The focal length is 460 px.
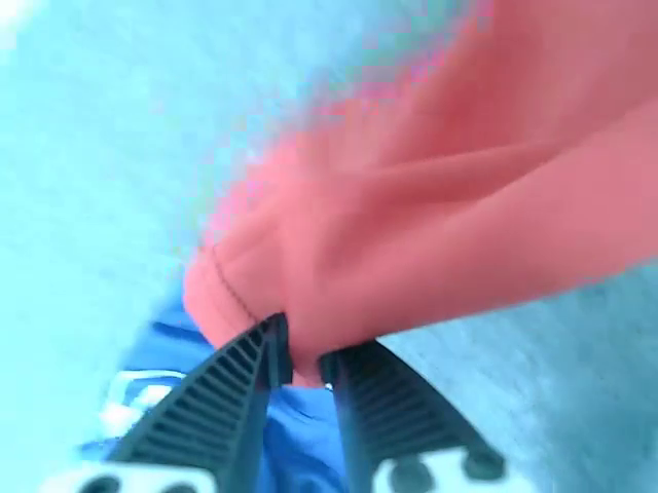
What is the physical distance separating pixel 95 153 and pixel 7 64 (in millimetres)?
111

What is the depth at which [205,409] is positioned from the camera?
0.303ft

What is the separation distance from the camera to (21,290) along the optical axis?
36.9 centimetres

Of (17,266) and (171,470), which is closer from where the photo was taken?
(171,470)

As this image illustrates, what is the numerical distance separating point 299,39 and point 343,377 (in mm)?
238

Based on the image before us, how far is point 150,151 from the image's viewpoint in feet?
1.06

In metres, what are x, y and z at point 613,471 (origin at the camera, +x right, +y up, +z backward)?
(0.151, -0.118, -0.243)

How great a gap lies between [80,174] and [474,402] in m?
0.31

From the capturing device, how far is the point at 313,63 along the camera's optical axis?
284 mm

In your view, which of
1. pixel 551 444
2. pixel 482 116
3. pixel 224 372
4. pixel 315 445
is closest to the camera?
pixel 224 372

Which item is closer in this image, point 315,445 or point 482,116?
point 482,116

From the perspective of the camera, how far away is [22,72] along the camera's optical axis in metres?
0.35

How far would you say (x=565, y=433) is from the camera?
0.25 meters

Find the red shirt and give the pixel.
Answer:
[432, 227]

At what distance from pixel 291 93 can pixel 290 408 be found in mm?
195

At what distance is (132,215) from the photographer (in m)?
0.33

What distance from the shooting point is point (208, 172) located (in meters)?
0.31

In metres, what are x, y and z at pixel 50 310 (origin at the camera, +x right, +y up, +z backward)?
(-0.213, -0.049, -0.360)
